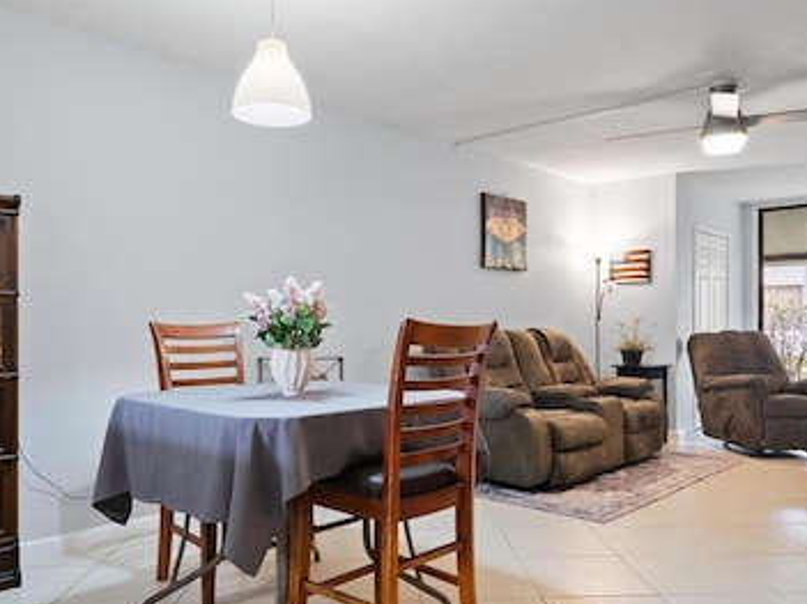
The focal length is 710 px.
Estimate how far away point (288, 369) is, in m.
2.46
